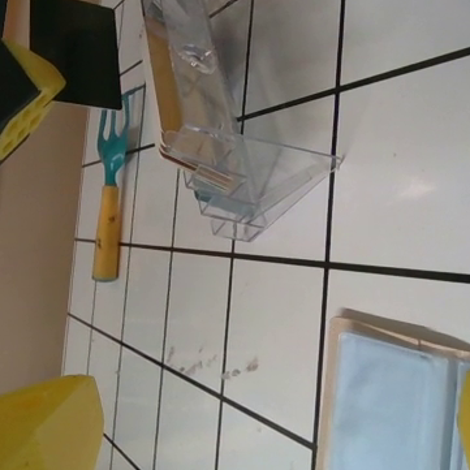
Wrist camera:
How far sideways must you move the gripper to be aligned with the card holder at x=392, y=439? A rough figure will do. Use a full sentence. For the fingers to line up with the card holder at x=392, y=439, the hand should shift 53 mm to the right.
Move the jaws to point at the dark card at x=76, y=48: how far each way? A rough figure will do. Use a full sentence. The planar move that aligns the end effector with the dark card at x=76, y=48 is 121 mm to the left and 21 mm up.
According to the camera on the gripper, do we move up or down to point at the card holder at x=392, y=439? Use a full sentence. Judging by the wrist camera, the tool tip reaches alignment with the card holder at x=392, y=439 by moving down.
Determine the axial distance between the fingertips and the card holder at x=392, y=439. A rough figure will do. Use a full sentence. The axial distance from the jaws to the card holder at x=392, y=439 is 91 mm.
